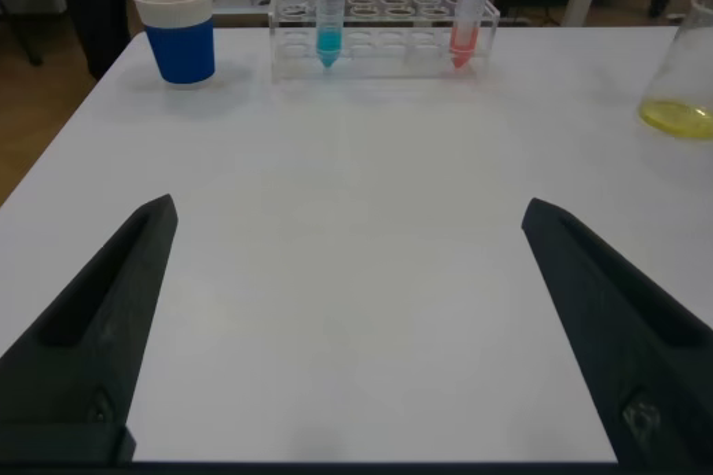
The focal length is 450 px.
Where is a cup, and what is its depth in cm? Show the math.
Location: (175, 4)
Edges: (147, 36), (211, 34)
Apparent size = √((211 − 147)² + (36 − 34)²) = 64 px
Real size ≈ 6.3 cm
Depth = focal length × real size / apparent size = 450 × 6.3 / 64 = 44.3 cm
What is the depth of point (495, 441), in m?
0.216
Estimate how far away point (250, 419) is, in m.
0.224
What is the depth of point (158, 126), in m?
0.423
